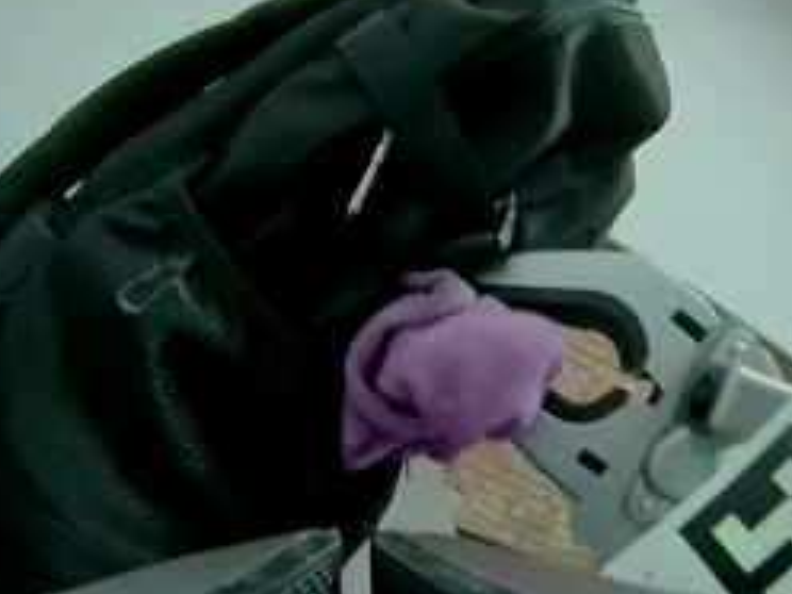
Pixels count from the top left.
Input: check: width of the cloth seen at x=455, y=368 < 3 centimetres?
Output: nope
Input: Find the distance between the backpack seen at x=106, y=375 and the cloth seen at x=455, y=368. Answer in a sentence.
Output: Measured point to point, the backpack seen at x=106, y=375 and the cloth seen at x=455, y=368 are 13.5 centimetres apart.
